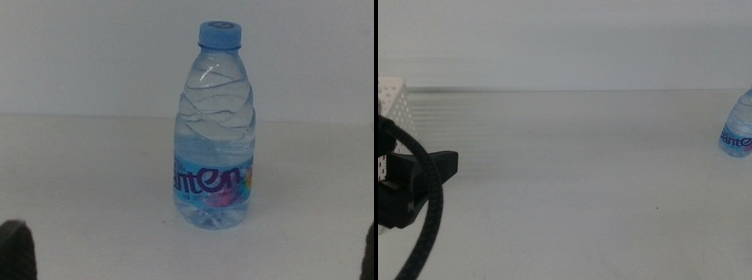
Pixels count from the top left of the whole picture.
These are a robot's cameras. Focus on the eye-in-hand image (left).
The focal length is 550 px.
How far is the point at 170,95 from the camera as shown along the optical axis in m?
0.67

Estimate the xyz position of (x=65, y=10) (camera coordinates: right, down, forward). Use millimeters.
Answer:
(-140, -149, 625)

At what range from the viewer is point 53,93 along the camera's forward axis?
0.67 meters

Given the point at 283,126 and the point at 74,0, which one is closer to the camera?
the point at 74,0

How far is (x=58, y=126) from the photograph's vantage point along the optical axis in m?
0.65

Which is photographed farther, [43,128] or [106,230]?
[43,128]

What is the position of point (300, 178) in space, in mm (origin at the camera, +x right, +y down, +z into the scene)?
(113, 38, 555)

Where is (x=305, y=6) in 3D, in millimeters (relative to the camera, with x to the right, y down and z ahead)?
(134, -151, 622)

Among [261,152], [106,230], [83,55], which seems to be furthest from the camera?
[83,55]

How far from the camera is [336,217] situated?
0.49 m

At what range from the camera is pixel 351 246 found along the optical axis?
45.6cm

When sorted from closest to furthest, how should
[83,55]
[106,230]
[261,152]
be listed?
[106,230]
[261,152]
[83,55]

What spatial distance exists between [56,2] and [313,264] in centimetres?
40.0

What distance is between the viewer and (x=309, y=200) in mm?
517

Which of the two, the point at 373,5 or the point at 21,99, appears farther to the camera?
the point at 21,99

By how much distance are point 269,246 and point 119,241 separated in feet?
0.40

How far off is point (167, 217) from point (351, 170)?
211 millimetres

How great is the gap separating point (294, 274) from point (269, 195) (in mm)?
113

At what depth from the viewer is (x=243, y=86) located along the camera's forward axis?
1.430 ft

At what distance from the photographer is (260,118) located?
684 millimetres

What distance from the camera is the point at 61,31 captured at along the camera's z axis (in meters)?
0.64

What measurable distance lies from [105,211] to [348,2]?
14.13 inches

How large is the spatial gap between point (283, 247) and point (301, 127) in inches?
9.89
